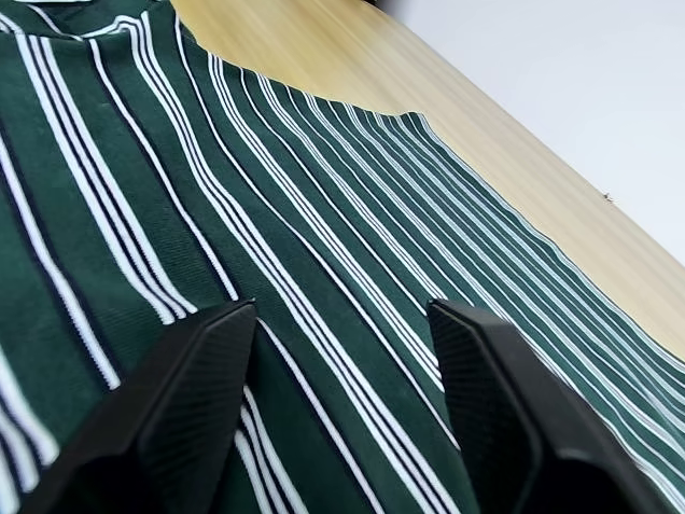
farther of point x=253, y=132 and point x=205, y=324:
Point x=253, y=132.
deeper of point x=123, y=250 and point x=317, y=291:
Point x=317, y=291.
point x=179, y=180 depth from viewpoint:
13 cm.
